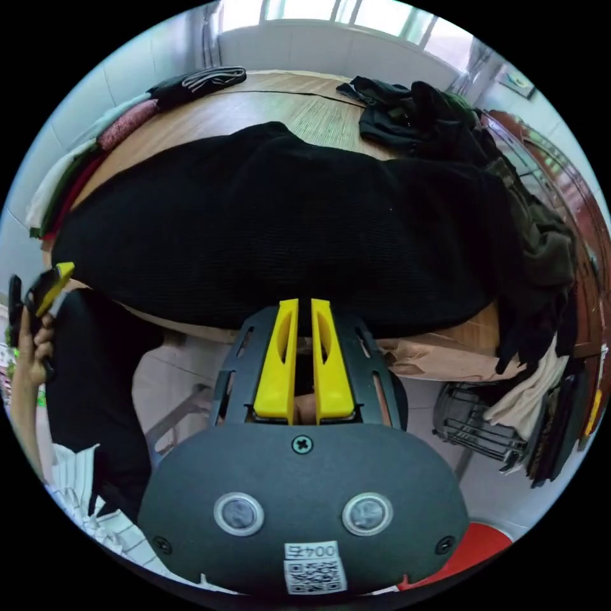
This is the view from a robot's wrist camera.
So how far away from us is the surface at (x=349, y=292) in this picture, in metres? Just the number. 0.287
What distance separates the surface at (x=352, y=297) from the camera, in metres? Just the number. 0.286
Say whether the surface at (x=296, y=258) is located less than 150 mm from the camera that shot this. Nope.
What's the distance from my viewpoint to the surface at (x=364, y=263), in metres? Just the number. 0.294
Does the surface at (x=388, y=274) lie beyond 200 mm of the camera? Yep.
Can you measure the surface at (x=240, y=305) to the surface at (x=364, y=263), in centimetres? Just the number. 21.9
